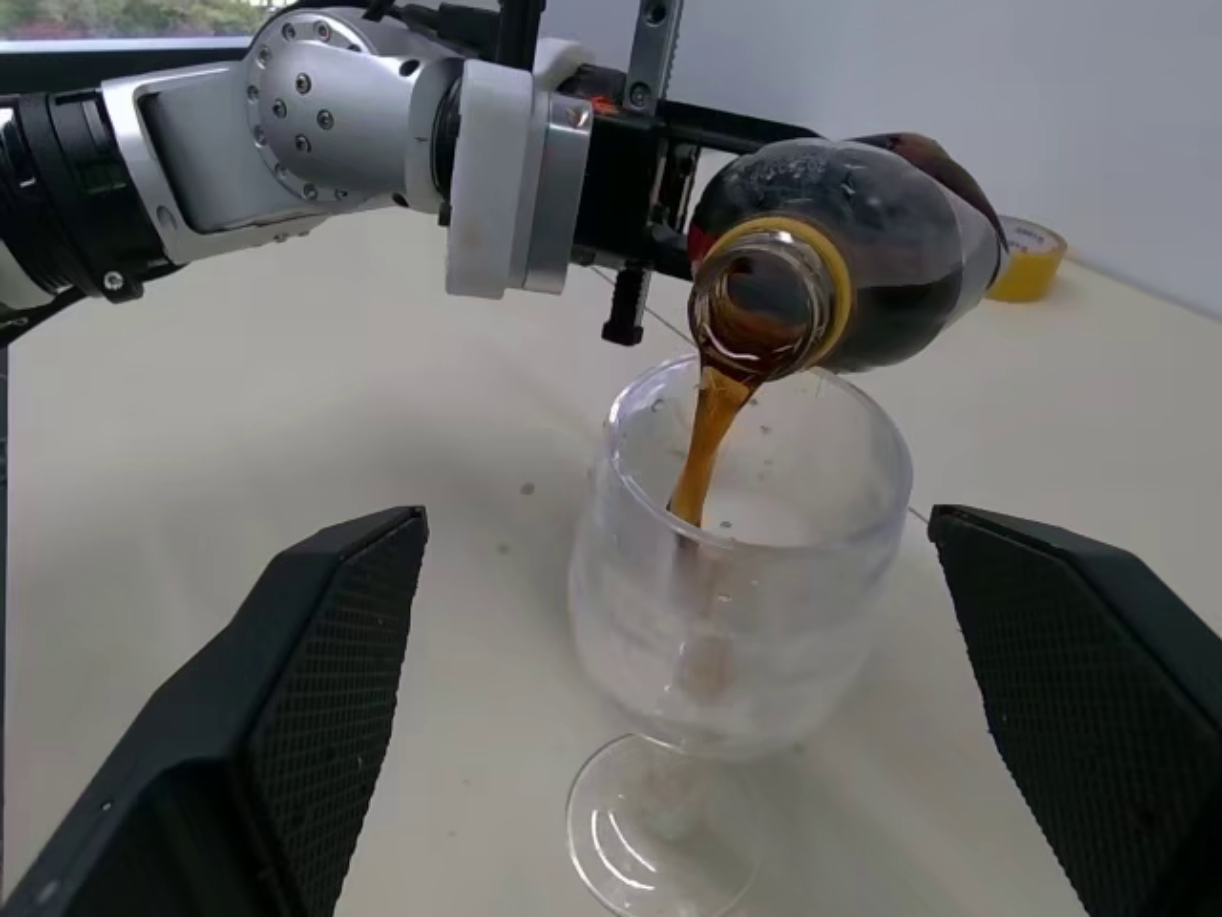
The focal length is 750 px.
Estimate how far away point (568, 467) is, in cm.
38.9
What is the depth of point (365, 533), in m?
0.085
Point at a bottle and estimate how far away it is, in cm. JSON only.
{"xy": [837, 256], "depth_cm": 13.6}
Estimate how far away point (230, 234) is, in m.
0.247
